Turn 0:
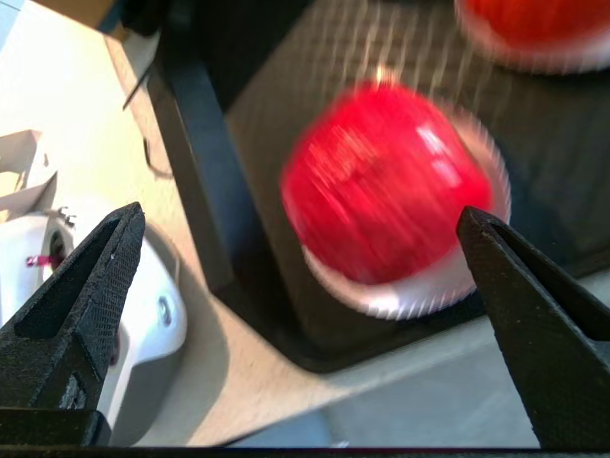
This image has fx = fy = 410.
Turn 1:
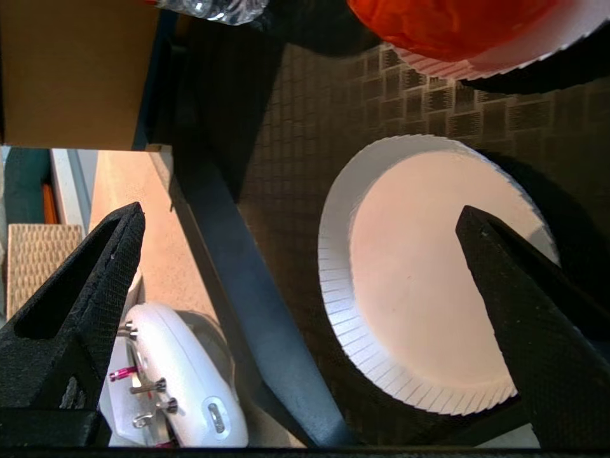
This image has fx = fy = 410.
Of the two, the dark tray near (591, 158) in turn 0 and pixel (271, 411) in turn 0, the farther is pixel (271, 411) in turn 0.
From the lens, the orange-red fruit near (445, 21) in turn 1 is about 4.4 inches away.
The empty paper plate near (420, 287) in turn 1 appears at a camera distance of 6.7 inches.
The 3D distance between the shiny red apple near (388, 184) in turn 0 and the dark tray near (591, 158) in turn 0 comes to 3.6 inches.
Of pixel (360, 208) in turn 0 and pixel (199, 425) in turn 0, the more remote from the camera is pixel (199, 425) in turn 0.
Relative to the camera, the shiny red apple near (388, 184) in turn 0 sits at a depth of 5.5 inches.
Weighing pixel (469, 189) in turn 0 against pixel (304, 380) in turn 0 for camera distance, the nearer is pixel (469, 189) in turn 0.
